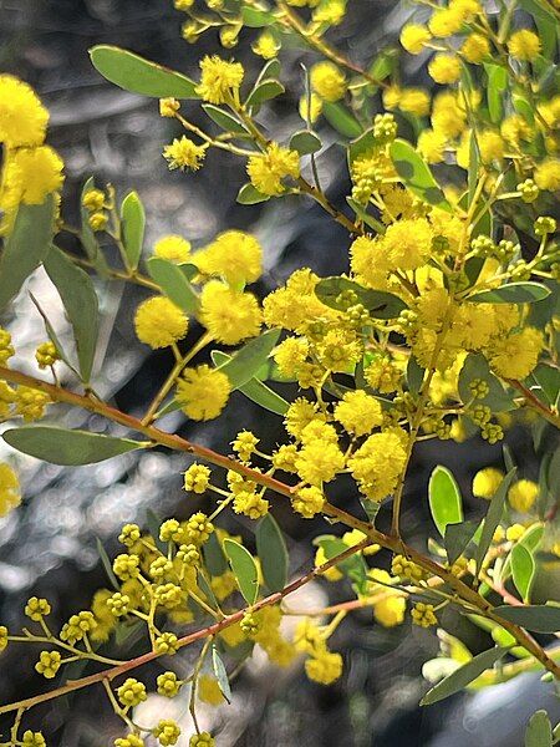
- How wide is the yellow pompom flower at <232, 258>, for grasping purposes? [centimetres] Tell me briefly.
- About 1.1 centimetres across.
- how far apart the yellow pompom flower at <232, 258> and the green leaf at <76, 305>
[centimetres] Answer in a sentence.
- It's about 2.6 centimetres.
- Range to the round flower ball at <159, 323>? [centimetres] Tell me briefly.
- About 23.0 centimetres.
